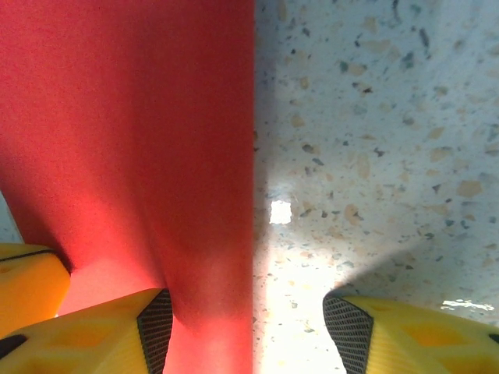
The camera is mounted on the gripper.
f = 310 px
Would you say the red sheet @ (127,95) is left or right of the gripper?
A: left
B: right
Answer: A
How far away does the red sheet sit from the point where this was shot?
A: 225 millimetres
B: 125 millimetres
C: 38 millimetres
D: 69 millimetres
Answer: D
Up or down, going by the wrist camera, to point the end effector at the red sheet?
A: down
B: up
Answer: B
